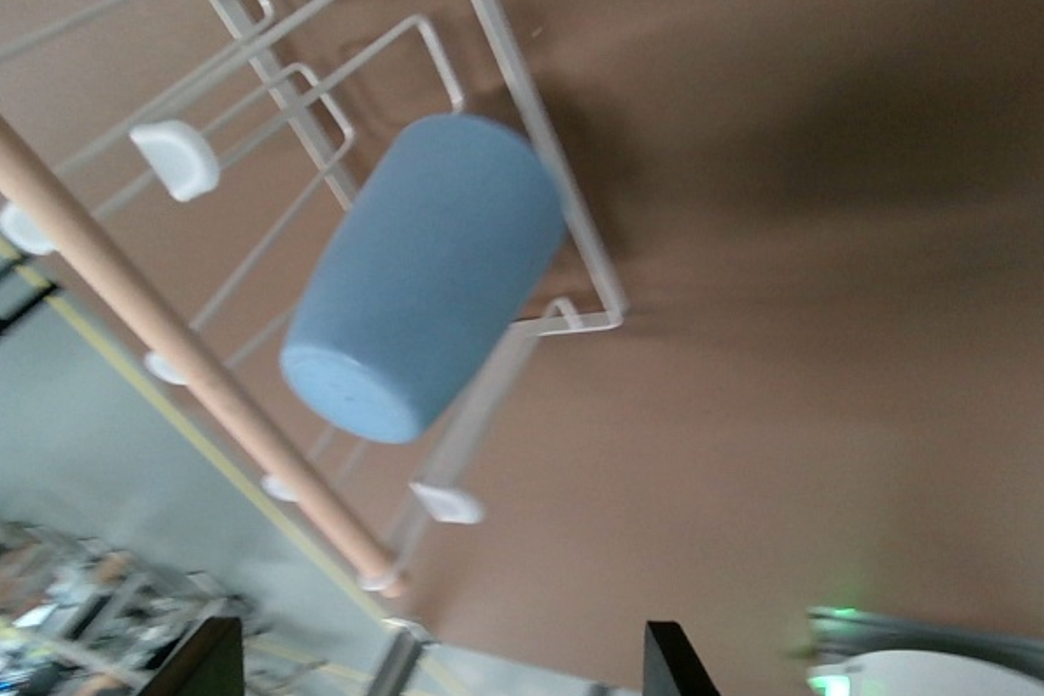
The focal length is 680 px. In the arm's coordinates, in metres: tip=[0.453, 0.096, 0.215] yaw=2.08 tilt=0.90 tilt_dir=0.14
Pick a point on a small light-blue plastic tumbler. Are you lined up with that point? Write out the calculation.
Small light-blue plastic tumbler: pixel (422, 278)
Going straight down, the gripper lands at: (667, 162)
Error right in the picture ~ -0.053 m
Error up in the picture ~ 0.017 m (as if seen from straight overhead; perspective puts the point's pixel below the landing spot)
Picture right, in the arm's axes = (cos(yaw), sin(yaw)) = (cos(2.08), sin(2.08)) = (-0.487, 0.873)
Picture up, in the arm's axes = (-sin(yaw), cos(yaw)) = (-0.873, -0.487)
Move = error right * picture right + error up * picture up = -0.053 * (-0.487, 0.873) + 0.017 * (-0.873, -0.487) = (0.011, -0.055) m
Goal = tip + move = (0.453, 0.096) + (0.011, -0.055) = (0.464, 0.041) m
Length of the move = sqrt(0.011**2 + (-0.055)**2) = 0.056 m
Lined up (within 0.02 m)? 0.056 >= 0.02, so no
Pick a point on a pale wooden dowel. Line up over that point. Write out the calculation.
Pale wooden dowel: pixel (153, 317)
Going straight down, the gripper lands at: (667, 162)
Error right in the picture ~ -0.124 m
Error up in the picture ~ 0.014 m (as if seen from straight overhead; perspective puts the point's pixel below the landing spot)
Picture right, in the arm's axes = (cos(yaw), sin(yaw)) = (cos(2.08), sin(2.08)) = (-0.487, 0.873)
Picture up, in the arm's axes = (-sin(yaw), cos(yaw)) = (-0.873, -0.487)
Move = error right * picture right + error up * picture up = -0.124 * (-0.487, 0.873) + 0.014 * (-0.873, -0.487) = (0.048, -0.115) m
Goal = tip + move = (0.453, 0.096) + (0.048, -0.115) = (0.501, -0.019) m
Length of the move = sqrt(0.048**2 + (-0.115)**2) = 0.125 m
Lined up before the move (within 0.02 m)? 0.125 >= 0.02, so no
